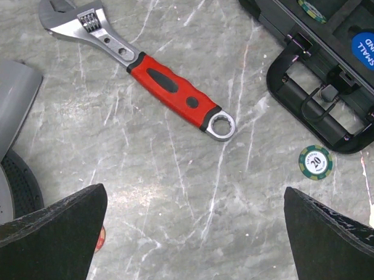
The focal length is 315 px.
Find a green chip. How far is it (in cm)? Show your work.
Position in the image: (316, 162)
Opposite edges: (315, 145), (315, 180)
Size in the image = 180 − 145 = 35 px
True size ≈ 4.0 cm
Distance = focal length × true size ÷ size in the image = 315 × 4.0 ÷ 35 = 36.0 cm
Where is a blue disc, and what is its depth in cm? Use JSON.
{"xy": [369, 50], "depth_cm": 35.1}
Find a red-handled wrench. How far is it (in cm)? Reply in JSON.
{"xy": [167, 90], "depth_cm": 33.7}
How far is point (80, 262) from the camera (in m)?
0.12
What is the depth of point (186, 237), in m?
0.33
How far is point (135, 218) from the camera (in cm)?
32.4
